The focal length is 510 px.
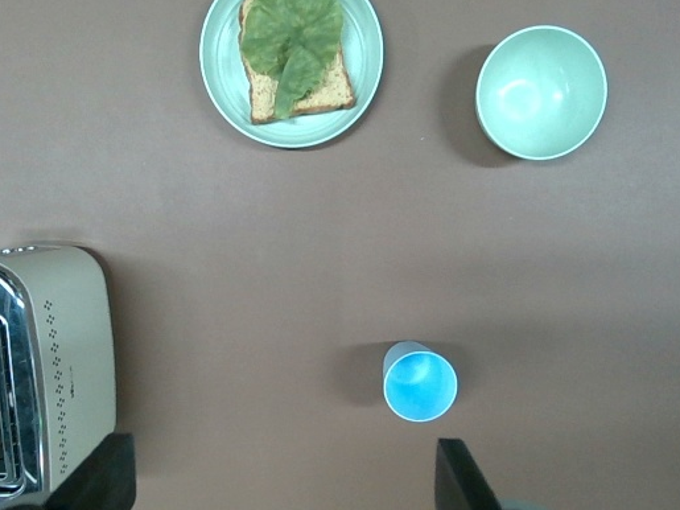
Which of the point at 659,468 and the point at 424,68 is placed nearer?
the point at 424,68

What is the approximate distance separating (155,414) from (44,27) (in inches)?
18.34

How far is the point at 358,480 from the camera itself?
628mm

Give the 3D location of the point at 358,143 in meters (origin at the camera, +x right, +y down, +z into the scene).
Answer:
(0.021, -0.127, 0.590)

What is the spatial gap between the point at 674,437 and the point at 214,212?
624 millimetres

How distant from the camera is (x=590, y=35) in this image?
1.933 ft

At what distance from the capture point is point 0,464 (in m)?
0.45

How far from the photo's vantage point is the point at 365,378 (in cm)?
61.6

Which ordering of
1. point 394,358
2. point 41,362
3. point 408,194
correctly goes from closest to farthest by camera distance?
point 41,362 < point 394,358 < point 408,194

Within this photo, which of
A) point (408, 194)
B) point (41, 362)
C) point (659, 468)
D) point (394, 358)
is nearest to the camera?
point (41, 362)

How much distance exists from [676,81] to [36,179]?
74.1cm

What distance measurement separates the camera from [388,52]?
582 millimetres

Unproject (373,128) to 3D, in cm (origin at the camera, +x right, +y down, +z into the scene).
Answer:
(3.7, -14.3, 59.0)

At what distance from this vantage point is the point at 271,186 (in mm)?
592

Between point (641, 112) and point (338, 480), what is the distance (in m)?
0.56

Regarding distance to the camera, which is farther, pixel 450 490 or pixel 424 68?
pixel 424 68

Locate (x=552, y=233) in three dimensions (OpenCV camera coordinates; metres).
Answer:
(0.248, -0.025, 0.608)

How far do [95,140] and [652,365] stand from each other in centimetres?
71.2

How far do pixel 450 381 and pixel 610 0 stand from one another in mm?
456

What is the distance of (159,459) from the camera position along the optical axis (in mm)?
616

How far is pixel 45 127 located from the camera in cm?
57.5

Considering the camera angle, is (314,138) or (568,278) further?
(568,278)

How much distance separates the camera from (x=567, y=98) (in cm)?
57.4
